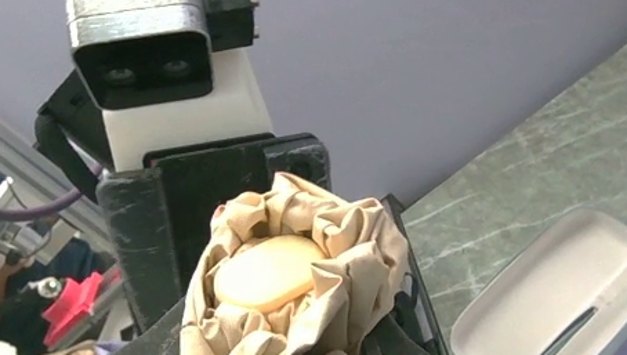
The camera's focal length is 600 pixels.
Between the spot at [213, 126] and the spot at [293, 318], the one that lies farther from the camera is the spot at [213, 126].
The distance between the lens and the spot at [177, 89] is 21.0 cm.
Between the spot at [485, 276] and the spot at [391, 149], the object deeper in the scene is the spot at [391, 149].
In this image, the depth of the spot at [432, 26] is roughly 72.3 cm.
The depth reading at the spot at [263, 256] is 11.4 cm.
